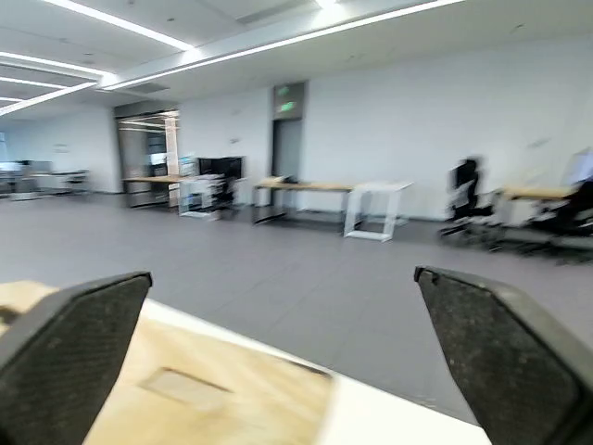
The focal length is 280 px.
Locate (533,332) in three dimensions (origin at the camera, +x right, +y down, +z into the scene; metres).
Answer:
(0.047, 0.016, 0.054)

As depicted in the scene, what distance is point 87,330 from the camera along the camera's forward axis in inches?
2.53

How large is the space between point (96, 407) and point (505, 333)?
96 millimetres

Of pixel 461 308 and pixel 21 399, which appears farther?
pixel 461 308

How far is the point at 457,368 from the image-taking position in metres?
0.08

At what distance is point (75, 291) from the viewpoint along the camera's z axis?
65mm

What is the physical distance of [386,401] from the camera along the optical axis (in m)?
0.34

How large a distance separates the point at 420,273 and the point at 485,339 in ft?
0.12

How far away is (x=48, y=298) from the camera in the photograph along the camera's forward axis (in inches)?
2.53

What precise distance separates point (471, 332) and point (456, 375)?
1.6cm

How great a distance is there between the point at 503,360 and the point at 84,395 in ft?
0.31

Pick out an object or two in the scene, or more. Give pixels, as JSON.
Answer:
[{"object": "seat", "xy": [186, 388]}]

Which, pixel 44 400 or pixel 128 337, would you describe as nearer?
pixel 44 400

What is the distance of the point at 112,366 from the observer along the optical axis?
0.07 meters

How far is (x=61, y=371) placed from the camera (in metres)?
0.06

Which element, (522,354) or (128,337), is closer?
(522,354)

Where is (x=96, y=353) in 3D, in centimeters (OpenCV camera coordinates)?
(-4.6, 2.5, 6.7)

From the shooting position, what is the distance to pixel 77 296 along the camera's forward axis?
63mm
